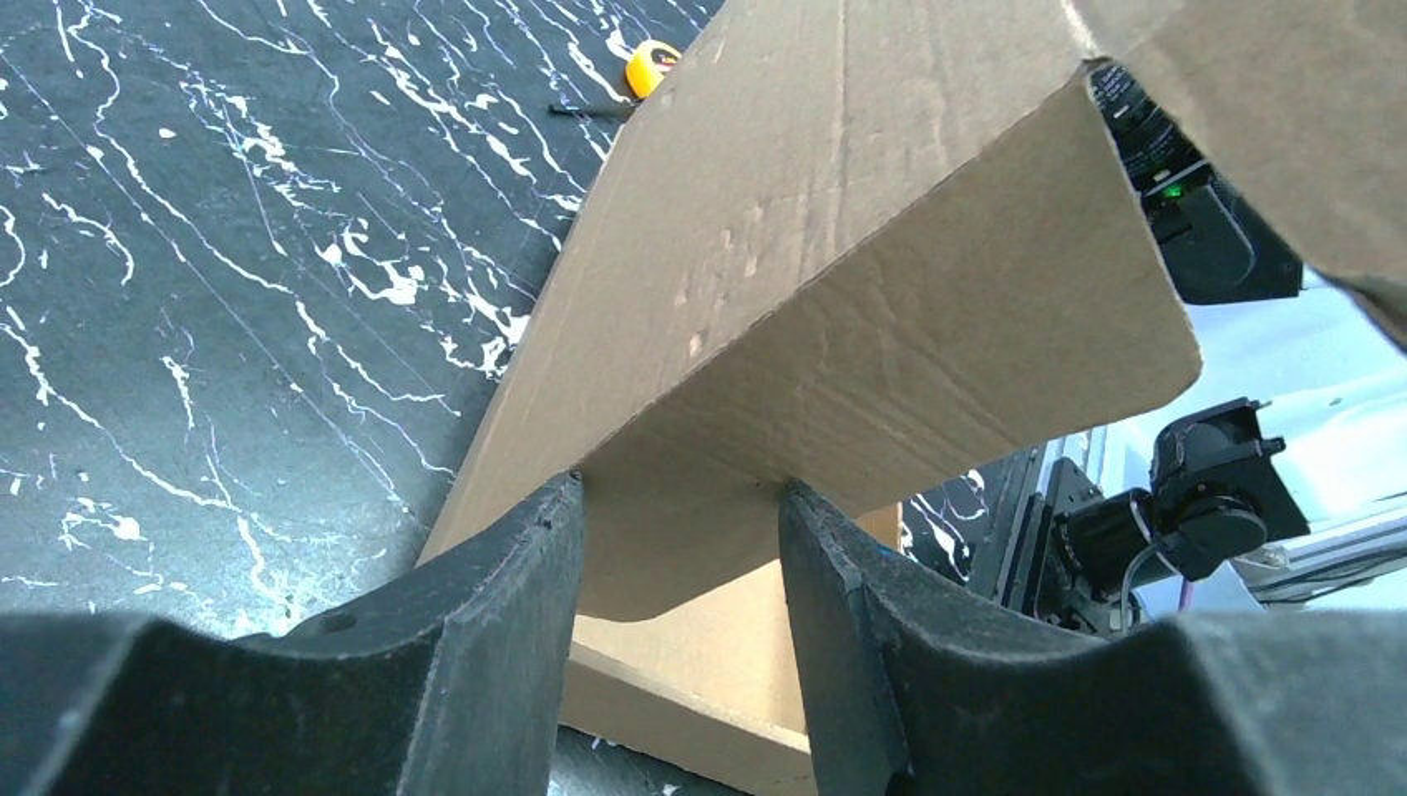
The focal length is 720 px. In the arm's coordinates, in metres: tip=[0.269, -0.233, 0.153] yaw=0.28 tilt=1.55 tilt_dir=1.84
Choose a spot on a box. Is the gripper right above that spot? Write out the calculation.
Box: at (856, 302)
Going straight down, the gripper lands at: (679, 490)
Gap right in the picture ~ -0.006 m, after correcting for the viewing angle (in raw pixels, the point is right of the landing spot)
Gap up in the picture ~ 0.002 m
Picture right, in the arm's axes = (cos(yaw), sin(yaw)) = (cos(0.28), sin(0.28)) = (0.961, 0.276)
Picture up, in the arm's axes = (-sin(yaw), cos(yaw)) = (-0.276, 0.961)
Move = gap right * picture right + gap up * picture up = -0.006 * (0.961, 0.276) + 0.002 * (-0.276, 0.961) = (-0.006, 0.000) m
Target = tip + move = (0.269, -0.233) + (-0.006, 0.000) = (0.263, -0.233) m
Distance to move = sqrt((-0.006)**2 + 0.000**2) = 0.006 m
Lined up (within 0.02 m)? 0.006 < 0.02, so yes
